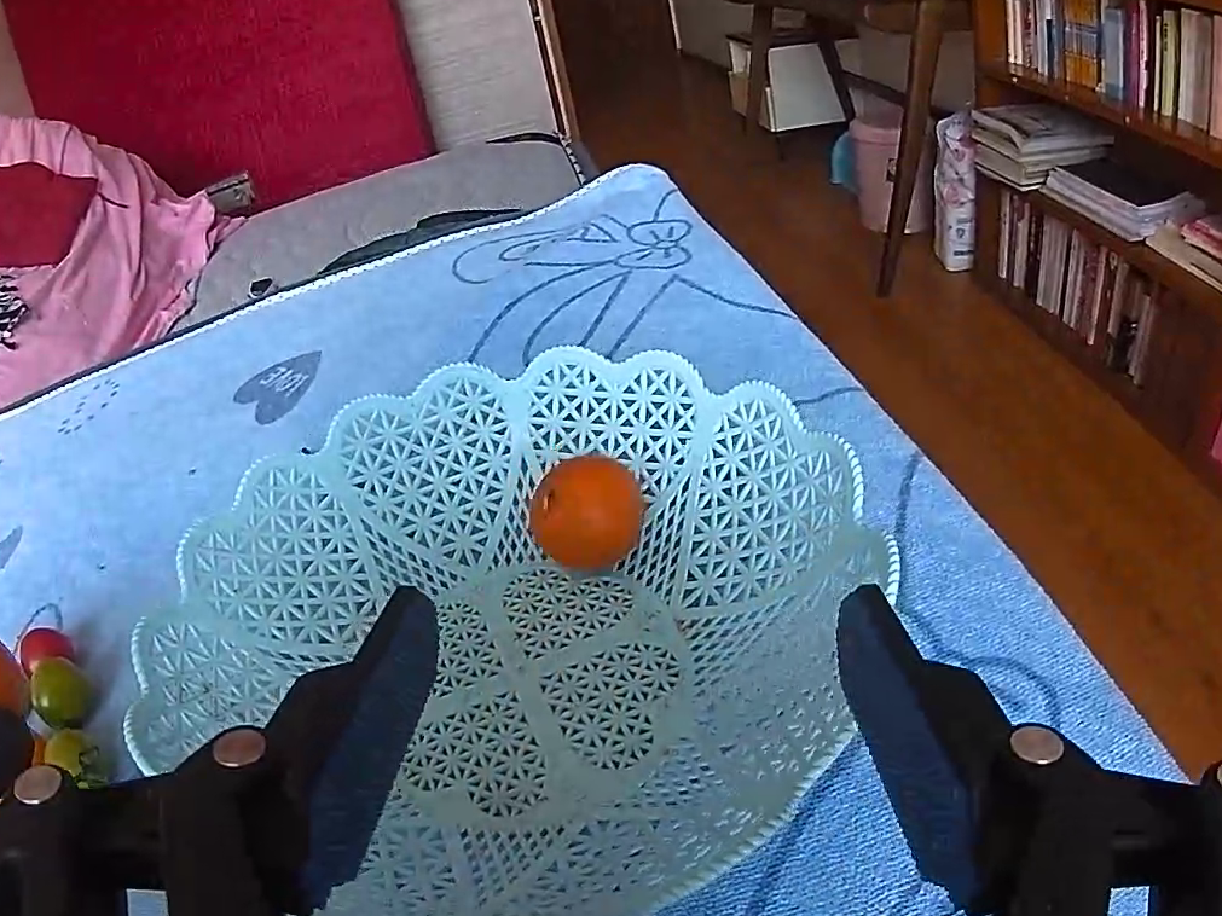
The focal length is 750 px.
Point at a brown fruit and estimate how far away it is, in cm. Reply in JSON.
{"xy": [589, 505], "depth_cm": 23.8}
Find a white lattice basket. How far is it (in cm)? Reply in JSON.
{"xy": [615, 735], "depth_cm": 19.8}
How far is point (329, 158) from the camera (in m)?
2.770
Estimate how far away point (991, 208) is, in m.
1.646
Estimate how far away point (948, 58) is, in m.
1.710
